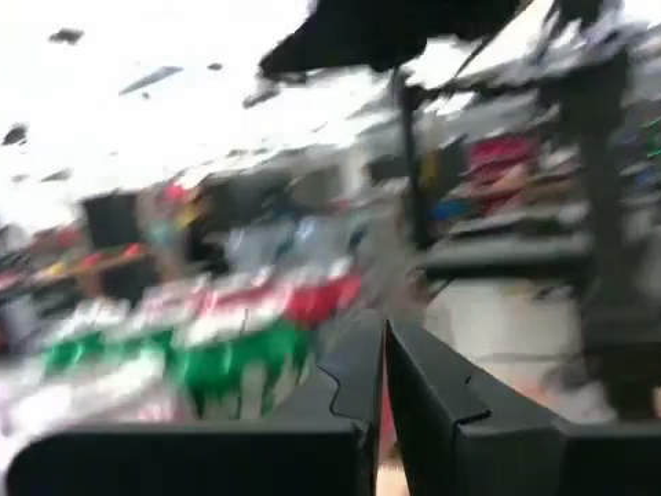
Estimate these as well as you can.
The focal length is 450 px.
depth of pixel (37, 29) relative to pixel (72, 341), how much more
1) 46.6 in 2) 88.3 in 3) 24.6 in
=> 2
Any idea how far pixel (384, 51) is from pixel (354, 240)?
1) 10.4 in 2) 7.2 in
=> 2
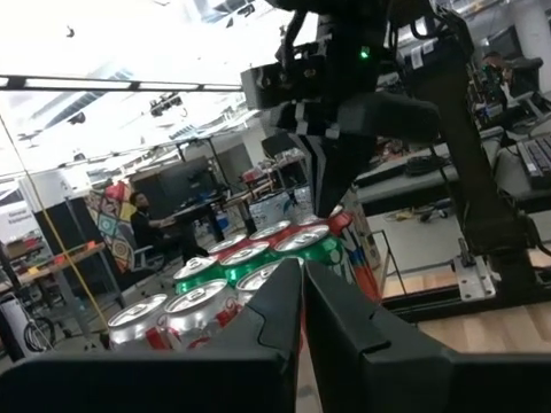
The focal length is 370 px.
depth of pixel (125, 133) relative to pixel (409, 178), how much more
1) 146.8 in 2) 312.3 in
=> 1
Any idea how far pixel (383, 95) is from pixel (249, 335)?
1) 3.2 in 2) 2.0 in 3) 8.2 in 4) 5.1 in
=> 3
